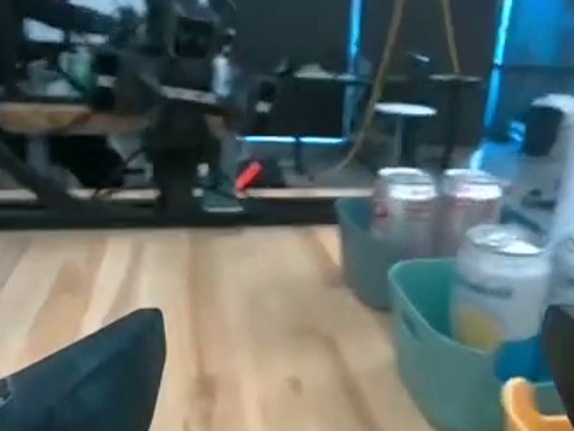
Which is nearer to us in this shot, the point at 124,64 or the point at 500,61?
The point at 124,64
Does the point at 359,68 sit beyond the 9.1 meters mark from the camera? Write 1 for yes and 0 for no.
0
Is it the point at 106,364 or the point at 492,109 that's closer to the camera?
The point at 106,364
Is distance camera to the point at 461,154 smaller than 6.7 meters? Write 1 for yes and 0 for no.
1
